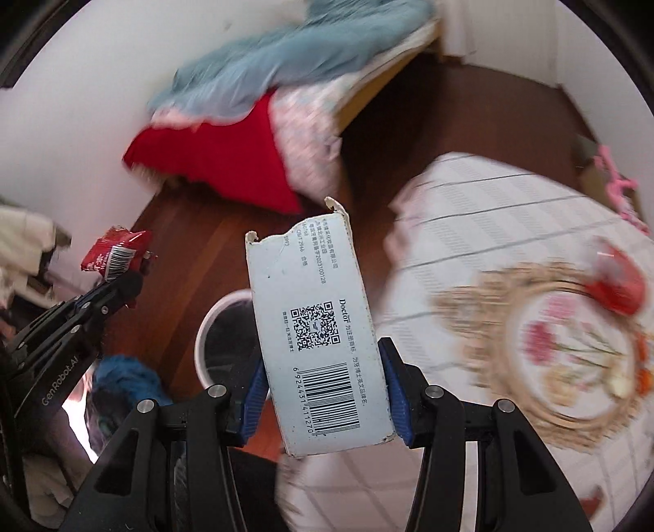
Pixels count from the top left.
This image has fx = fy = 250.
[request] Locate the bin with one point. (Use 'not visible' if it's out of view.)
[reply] 204,332
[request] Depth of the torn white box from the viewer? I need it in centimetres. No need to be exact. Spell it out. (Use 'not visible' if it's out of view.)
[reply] ten centimetres
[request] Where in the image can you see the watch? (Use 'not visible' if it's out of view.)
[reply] not visible
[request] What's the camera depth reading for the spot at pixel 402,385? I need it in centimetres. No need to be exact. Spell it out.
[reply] eight centimetres
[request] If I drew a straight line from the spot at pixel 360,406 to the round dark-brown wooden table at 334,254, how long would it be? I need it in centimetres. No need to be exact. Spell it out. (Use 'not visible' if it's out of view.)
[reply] not visible
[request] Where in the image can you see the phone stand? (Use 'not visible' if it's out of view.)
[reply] not visible
